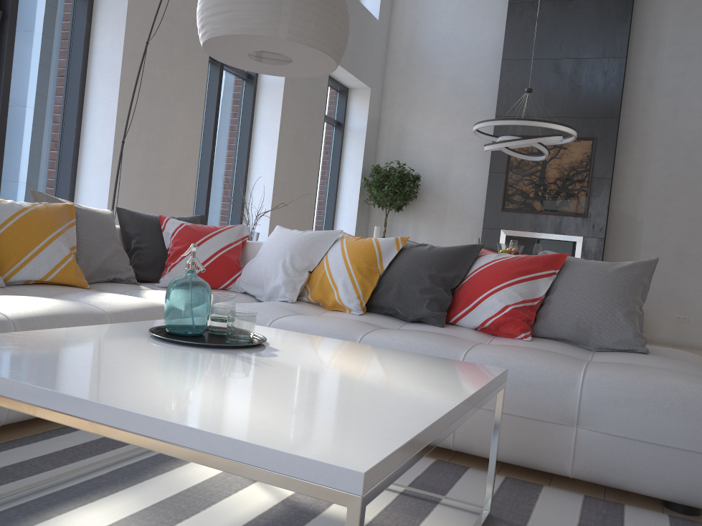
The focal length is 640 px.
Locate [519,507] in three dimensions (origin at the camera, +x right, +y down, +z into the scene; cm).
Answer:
(52, 75, 195)

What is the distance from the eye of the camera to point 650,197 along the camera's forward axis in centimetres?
784

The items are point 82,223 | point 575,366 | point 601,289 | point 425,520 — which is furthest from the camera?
point 82,223

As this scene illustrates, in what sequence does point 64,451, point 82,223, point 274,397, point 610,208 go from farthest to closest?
point 610,208 → point 82,223 → point 64,451 → point 274,397

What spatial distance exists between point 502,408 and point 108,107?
158 inches

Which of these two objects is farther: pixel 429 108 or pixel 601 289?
pixel 429 108

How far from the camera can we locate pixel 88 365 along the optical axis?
4.32 ft

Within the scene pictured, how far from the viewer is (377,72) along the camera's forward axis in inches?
356

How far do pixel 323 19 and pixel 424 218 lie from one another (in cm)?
678

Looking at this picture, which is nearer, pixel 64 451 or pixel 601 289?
pixel 64 451

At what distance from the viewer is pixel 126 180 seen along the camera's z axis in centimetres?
488

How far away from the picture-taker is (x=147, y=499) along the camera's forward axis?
5.62 ft

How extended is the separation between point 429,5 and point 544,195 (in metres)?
3.27

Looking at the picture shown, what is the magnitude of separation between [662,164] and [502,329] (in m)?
6.09

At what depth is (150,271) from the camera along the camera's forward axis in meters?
3.55

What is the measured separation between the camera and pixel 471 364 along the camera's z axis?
186 cm

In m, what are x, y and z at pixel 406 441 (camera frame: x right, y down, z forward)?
(0.09, 0.29, 1.02)

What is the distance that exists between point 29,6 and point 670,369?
4.61 metres

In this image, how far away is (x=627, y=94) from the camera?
7.97 meters

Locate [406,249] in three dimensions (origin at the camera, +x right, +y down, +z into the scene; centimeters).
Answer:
(28, -7, 321)

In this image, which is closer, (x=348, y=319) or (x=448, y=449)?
(x=448, y=449)

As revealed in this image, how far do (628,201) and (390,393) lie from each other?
7.47 meters

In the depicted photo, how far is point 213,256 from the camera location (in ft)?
11.5
